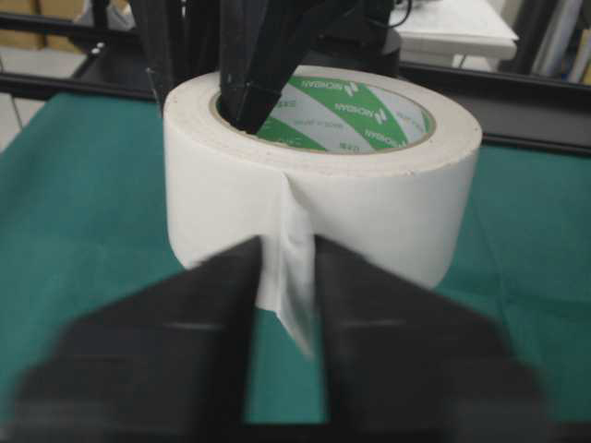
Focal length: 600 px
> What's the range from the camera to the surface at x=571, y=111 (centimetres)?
67.8
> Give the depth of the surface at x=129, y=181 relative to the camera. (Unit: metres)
0.521
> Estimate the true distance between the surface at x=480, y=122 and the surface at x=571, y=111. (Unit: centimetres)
11.4
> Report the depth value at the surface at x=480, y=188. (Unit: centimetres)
55.6
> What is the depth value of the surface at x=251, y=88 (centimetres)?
17.3
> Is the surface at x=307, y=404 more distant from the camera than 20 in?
nope
